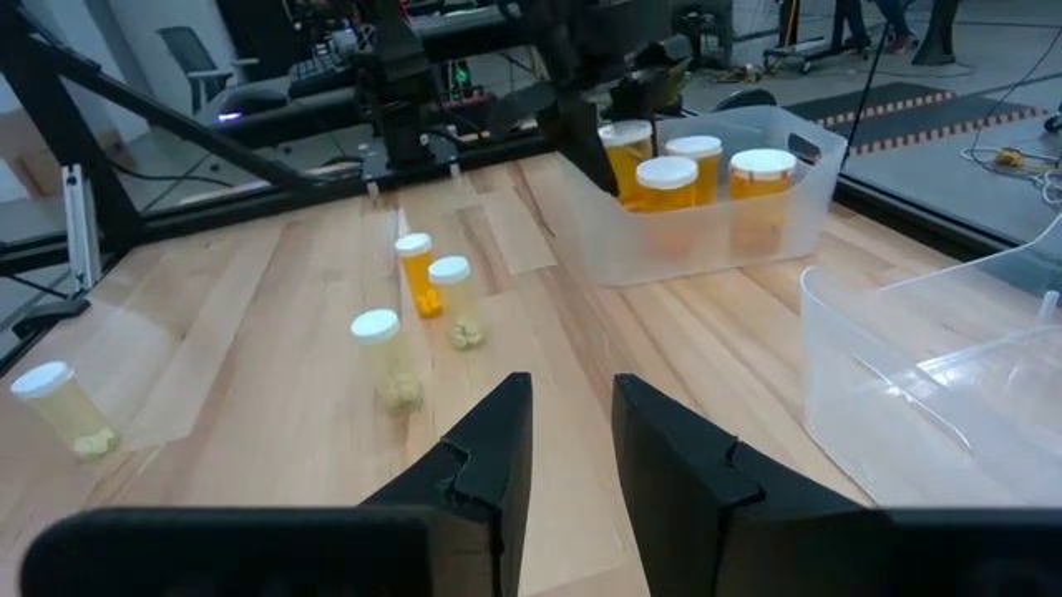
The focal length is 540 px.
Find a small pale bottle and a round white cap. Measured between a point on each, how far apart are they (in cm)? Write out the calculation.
Small pale bottle: pixel (45, 388), depth ≈ 29.5 cm
Round white cap: pixel (374, 329), depth ≈ 28.8 cm
Difference in the image plane ≈ 18.9 cm
Depth difference = 29.5 - 28.8 = 0.7 cm
Total distance = √(difference in the image plane² + depth difference²) = √(18.9² + 0.7²) = 18.9 cm
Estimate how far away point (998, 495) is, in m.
0.212
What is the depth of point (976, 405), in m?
0.252
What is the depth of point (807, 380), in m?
0.280
